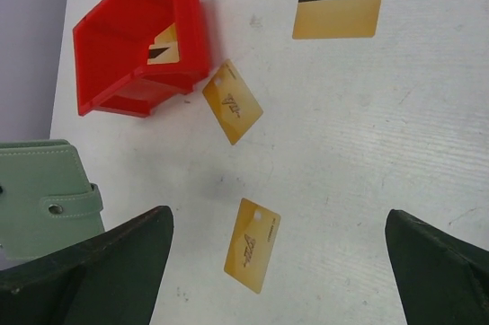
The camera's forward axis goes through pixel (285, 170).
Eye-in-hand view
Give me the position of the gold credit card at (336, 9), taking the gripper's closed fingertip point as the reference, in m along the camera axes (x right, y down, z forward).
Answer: (0.048, -0.163, 0.165)
